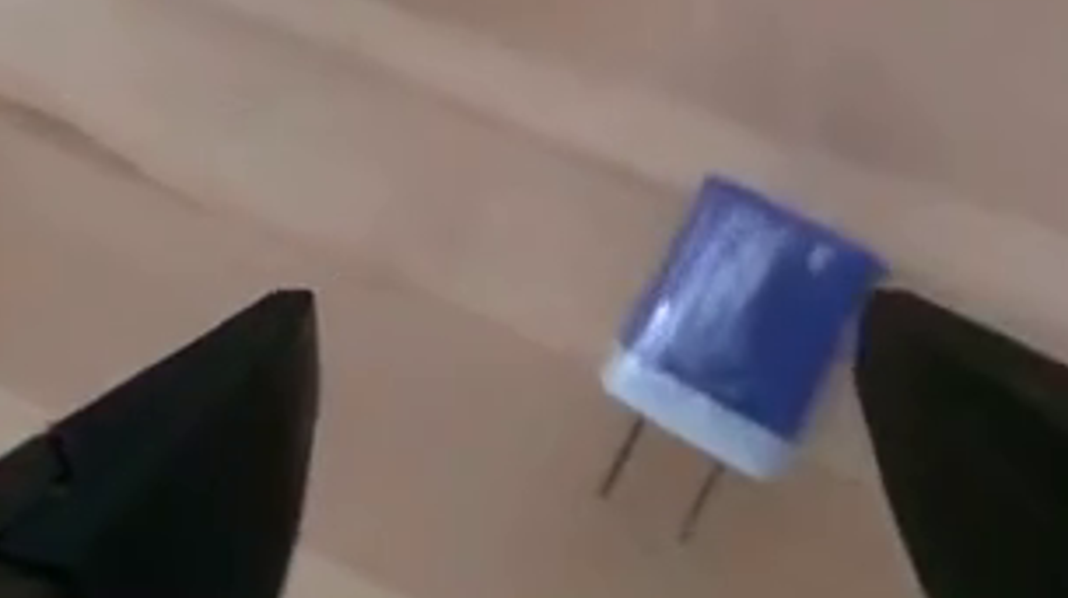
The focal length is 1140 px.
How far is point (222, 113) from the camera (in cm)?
21.2
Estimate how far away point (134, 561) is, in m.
0.066
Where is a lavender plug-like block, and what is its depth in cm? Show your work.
Location: (744, 326)
Opposite edges: (627, 318), (809, 408)
Size in the image = √((809 - 627)² + (408 - 318)²) = 203 px
Actual size ≈ 2.8 cm
Depth = focal length × actual size / size in the image = 1140 × 2.8 / 203 = 15.7 cm
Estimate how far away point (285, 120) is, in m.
0.209
